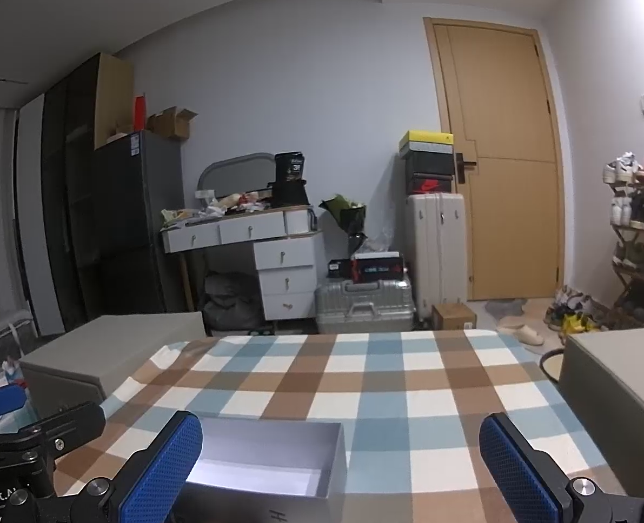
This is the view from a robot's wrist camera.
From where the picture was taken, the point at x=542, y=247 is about 7ft away.
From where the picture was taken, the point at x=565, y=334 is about 4ft away.
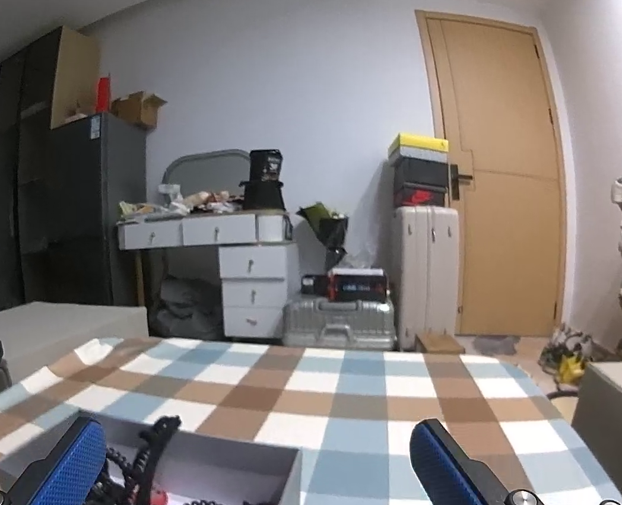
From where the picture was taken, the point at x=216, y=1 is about 7ft away.
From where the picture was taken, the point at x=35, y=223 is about 6ft away.
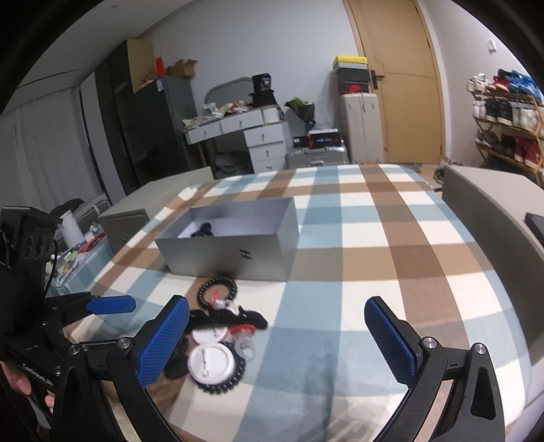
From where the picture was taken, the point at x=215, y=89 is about 6ft away.
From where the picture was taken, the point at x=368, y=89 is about 4ft away.
